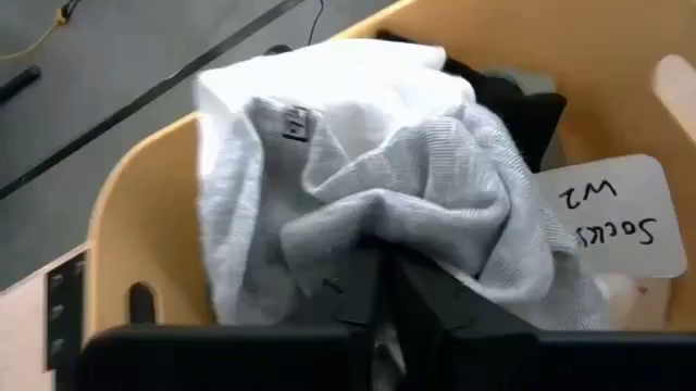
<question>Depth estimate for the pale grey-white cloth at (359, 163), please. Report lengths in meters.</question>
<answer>I'd estimate 0.094 m.</answer>
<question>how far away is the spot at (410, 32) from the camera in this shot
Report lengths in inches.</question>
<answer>Approximately 5.6 in.</answer>
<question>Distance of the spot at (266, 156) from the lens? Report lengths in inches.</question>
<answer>Looks like 4.0 in.</answer>
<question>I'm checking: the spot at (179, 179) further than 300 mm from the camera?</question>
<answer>no</answer>
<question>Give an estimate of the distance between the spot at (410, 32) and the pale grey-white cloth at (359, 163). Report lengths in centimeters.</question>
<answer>Estimated: 7.8 cm.</answer>
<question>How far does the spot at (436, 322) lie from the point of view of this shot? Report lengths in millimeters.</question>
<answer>Estimated at 62 mm.</answer>
